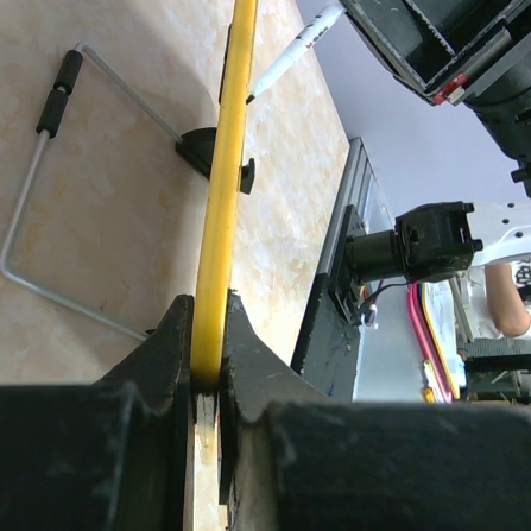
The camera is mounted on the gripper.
Quick one: lateral offset from the jaws to the marker at (334, 8)?
6.9 cm to the right.

Quick check: fingertips to the marker at (334, 8), along the approach axis, how far?
18.0 cm.

